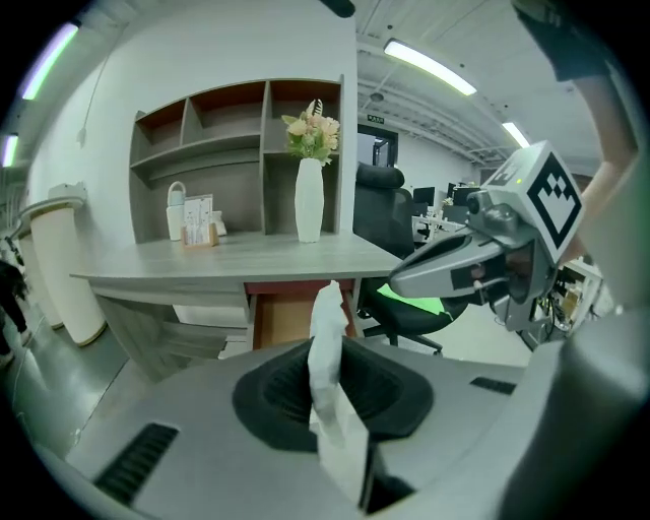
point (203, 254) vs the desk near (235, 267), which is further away Point (203, 254) is further away.
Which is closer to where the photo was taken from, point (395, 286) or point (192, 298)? The nearer one is point (395, 286).
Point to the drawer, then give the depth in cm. (289, 318), 30 cm
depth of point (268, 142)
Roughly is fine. I'd estimate 42 cm.
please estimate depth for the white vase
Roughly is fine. I'd say 36 cm.
